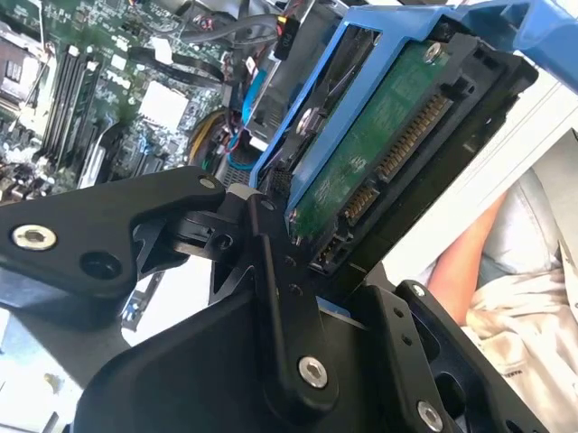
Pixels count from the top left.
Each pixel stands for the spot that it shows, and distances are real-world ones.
As the crow flies, point [158, 19] to point [477, 355] is 40.5 cm.
Checking point [69, 325] against point [526, 336], the farther from the camera turns out to be point [526, 336].
For point [359, 172] versus point [158, 19], the deeper object is point [158, 19].
